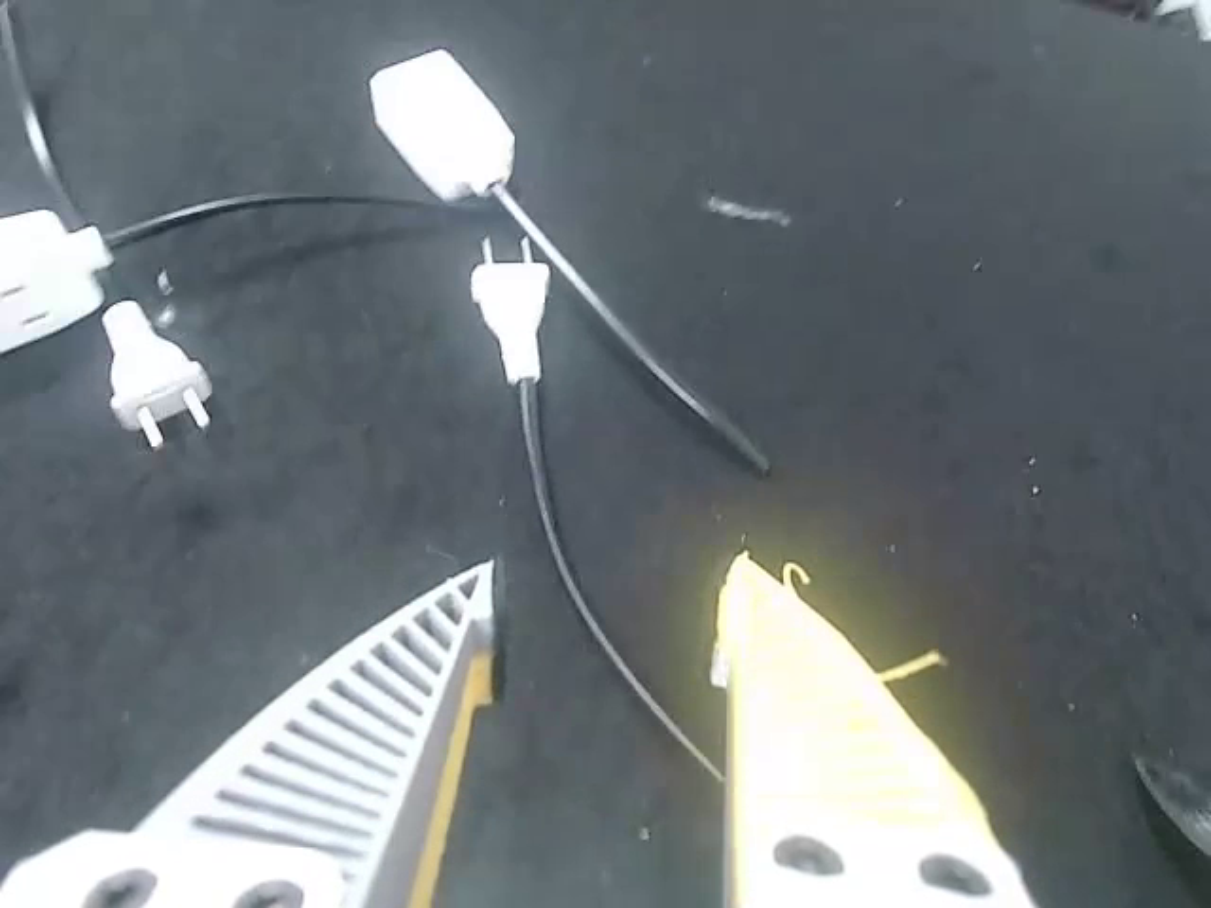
How wide must the gripper open to fit around the white plug @ (436, 114)? Measure in millimeters. No need to be exact.
Answer:
Edge to edge, the white plug @ (436, 114) spans 34 mm.
Please tell me the depth of the white plug @ (436, 114) as seen from the camera. Measure in millimeters. No need to be exact.
Answer:
The white plug @ (436, 114) sits 283 mm from the camera.
